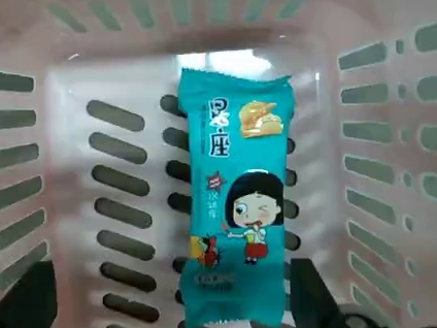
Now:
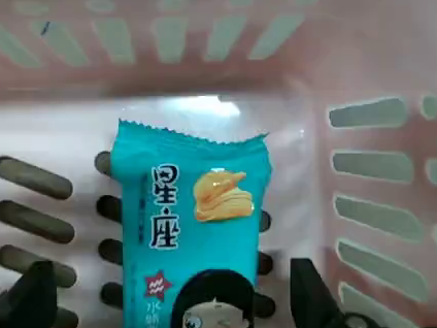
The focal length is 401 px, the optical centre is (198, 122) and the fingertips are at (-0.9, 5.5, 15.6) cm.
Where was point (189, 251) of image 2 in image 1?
[236, 158]
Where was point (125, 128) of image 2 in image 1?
[187, 74]
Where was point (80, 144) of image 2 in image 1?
[148, 90]
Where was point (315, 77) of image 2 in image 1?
[325, 34]
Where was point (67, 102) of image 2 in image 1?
[138, 58]
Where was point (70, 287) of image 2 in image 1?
[145, 195]
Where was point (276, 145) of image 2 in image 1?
[298, 85]
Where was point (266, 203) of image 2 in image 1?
[291, 131]
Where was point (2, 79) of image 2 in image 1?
[92, 43]
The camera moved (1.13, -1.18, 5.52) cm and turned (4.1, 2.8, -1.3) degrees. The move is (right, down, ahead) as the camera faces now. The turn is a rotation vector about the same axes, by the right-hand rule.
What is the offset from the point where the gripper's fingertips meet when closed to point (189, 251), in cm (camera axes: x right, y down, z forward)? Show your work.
Same point in image 1: (236, 158)
Lens distortion: small
Corrected for the turn = (236, 158) rotated by (-4.1, -2.8, 1.3) degrees = (215, 188)
Disparity in y = 188 − 251 = -63 px
Pixels from centre = 188 − 122 = 66 px
Depth = (focal length × move down − pixels from centre × move ahead) / disparity = (401 × (-1.18) − 66 × 5.52) / (-63) = (-473.18 − 364.32) / (-63) = -837.5 / (-63) = 13.3 cm
Right of the camera = (x − centre x) × depth / focal length = (189 − 198) × 13.3 / 401 = -0.3 cm
Down from the camera = (y − centre y) × depth / focal length = (251 − 122) × 13.3 / 401 = 4.3 cm
From the fingertips = (right, down, depth) − fingertips = (-0.3, 4.3, 13.3) − (-0.9, 5.5, 15.6) = (0.6, -1.2, -2.3) cm
Between the fingers? maybe
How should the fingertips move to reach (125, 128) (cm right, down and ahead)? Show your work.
Same point in image 1: (187, 74)
Lens distortion: small
Corrected for the turn = (187, 74) rotated by (-4.1, -2.8, 1.3) degrees = (168, 102)
Disparity in x = 168 − 125 = 43 px
Pixels from centre = 168 − 198 = -30 px
Depth = (focal length × move right − pixels from centre × move ahead) / disparity = (401 × 1.13 − (-30) × 5.52) / 43 = (453.13 − (-165.6)) / 43 = 618.73 / 43 = 14.4 cm
Right of the camera = (x − centre x) × depth / focal length = (125 − 198) × 14.4 / 401 = -2.6 cm
Down from the camera = (y − centre y) × depth / focal length = (128 − 122) × 14.4 / 401 = 0.2 cm
From the fingertips = (right, down, depth) − fingertips = (-2.6, 0.2, 14.4) − (-0.9, 5.5, 15.6) = (-1.7, -5.3, -1.2) cm
Between the fingers? no
